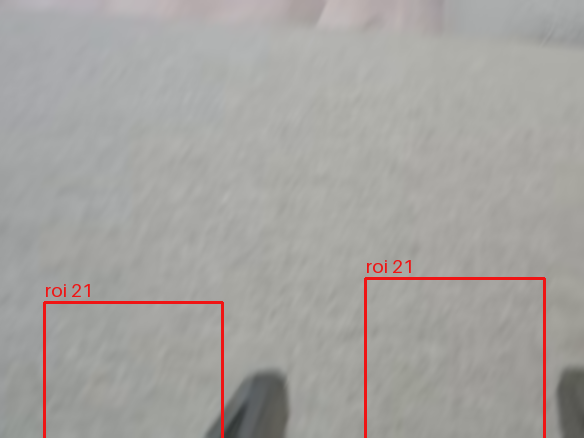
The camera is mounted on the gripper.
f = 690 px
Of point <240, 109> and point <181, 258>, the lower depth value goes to point <181, 258>.
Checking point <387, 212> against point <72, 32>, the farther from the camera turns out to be point <72, 32>.
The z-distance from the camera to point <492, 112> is 10.6 in.
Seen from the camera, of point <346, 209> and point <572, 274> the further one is point <346, 209>.
